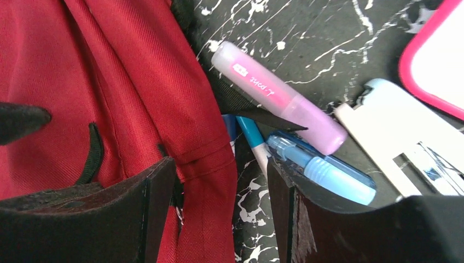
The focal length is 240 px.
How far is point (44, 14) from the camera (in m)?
0.16
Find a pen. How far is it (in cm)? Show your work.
Pixel: (321, 172)
Edges: (268, 140), (370, 201)
Span in the image = √((370 - 268)² + (201 - 140)²) = 119 px
True span ≈ 8.4 cm
Depth = focal length × true span / span in the image = 240 × 8.4 / 119 = 16.9 cm
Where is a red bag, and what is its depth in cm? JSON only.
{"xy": [99, 64], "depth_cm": 15.6}
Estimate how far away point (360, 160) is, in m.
0.17
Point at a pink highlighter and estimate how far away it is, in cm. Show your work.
Pixel: (260, 83)
Edges: (217, 49), (339, 145)
Span in the image = √((339 - 217)² + (145 - 49)²) = 155 px
True span ≈ 11.7 cm
Depth = focal length × true span / span in the image = 240 × 11.7 / 155 = 18.1 cm
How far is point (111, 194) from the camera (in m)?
0.09
